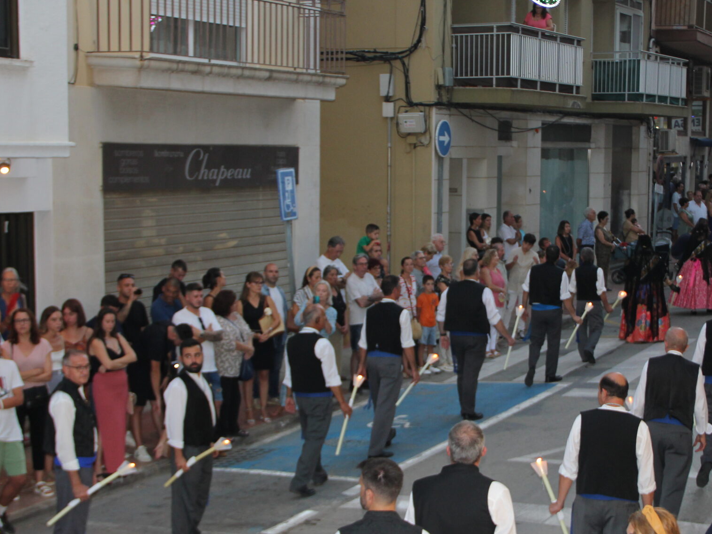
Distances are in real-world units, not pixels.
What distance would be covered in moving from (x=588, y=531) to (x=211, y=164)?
10.1 meters

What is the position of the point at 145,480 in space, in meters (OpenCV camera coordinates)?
(-2.04, 2.07, 10.70)

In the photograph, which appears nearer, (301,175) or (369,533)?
(369,533)

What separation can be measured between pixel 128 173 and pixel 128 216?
22.2 inches

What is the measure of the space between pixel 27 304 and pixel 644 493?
851 centimetres

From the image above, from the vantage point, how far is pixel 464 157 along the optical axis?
72.7ft

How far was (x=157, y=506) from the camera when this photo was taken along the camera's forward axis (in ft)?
32.5

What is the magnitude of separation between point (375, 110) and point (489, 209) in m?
3.65

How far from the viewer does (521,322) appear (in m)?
18.2

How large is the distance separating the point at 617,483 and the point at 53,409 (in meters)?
3.79

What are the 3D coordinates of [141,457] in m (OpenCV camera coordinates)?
(-2.15, 1.92, 11.11)

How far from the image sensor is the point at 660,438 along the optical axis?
8.15m

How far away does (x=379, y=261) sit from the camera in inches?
597

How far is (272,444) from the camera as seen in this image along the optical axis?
12.0 metres

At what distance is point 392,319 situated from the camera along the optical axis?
10797 mm

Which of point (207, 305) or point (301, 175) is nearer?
point (207, 305)

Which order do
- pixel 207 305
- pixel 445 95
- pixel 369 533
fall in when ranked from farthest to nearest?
1. pixel 445 95
2. pixel 207 305
3. pixel 369 533

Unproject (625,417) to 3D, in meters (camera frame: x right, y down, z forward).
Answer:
(1.64, 0.92, 6.66)

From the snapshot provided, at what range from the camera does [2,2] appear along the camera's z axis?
12216 mm

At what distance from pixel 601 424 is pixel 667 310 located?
1116 centimetres

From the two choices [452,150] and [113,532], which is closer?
[113,532]

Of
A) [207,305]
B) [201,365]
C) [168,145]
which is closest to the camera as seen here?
[201,365]

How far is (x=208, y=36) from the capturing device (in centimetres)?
1557
